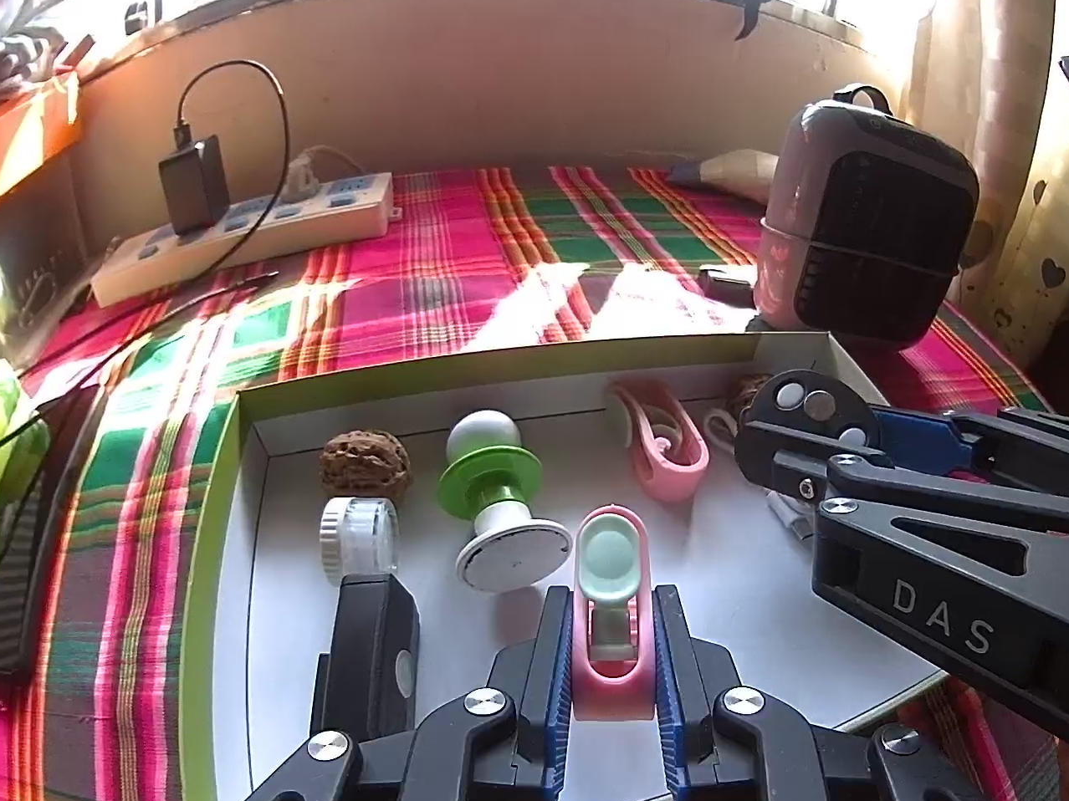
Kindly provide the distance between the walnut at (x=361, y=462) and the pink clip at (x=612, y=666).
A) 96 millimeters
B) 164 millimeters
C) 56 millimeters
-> A
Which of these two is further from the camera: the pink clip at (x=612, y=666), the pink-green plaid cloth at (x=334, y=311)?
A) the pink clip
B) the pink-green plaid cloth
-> B
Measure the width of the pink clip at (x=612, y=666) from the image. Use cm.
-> 1.7 centimeters
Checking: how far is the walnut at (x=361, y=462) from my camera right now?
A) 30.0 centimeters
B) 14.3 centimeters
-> B
